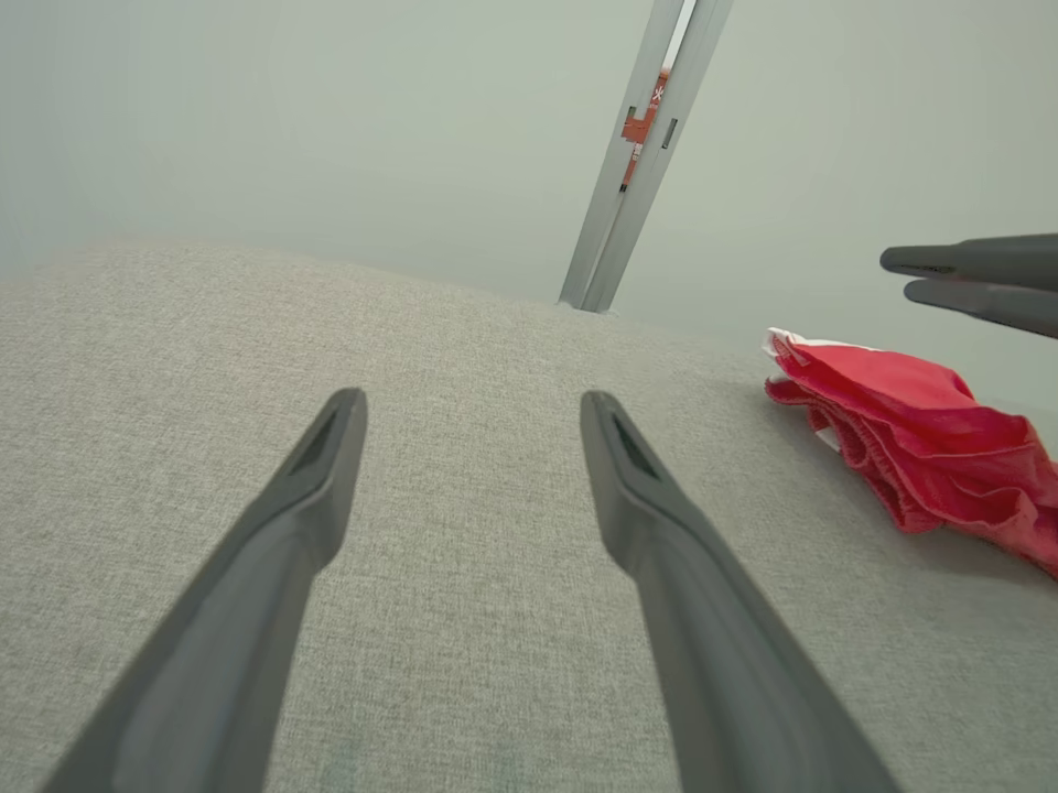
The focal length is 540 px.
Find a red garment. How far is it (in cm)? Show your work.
Position in the image: (948, 455)
Edges: (920, 531), (999, 412)
Size in pixels = √((999 − 920)² + (531 − 412)²) = 143 px
Actual size ≈ 6.8 cm
Distance from the camera = focal length × actual size ÷ size in pixels = 540 × 6.8 ÷ 143 = 25.7 cm
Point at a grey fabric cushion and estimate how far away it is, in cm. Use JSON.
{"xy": [8, 477], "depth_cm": 21.0}
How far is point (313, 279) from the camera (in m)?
0.406
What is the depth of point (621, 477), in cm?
8.2
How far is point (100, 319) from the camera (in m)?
0.310
